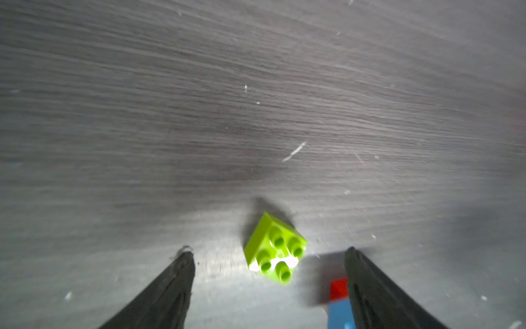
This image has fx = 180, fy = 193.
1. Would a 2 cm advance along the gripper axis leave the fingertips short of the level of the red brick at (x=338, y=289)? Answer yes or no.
Yes
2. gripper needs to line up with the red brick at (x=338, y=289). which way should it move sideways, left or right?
Right
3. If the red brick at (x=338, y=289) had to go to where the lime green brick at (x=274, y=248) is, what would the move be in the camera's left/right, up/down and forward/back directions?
Left: 5.6 cm, up: 5.0 cm and back: 3.8 cm
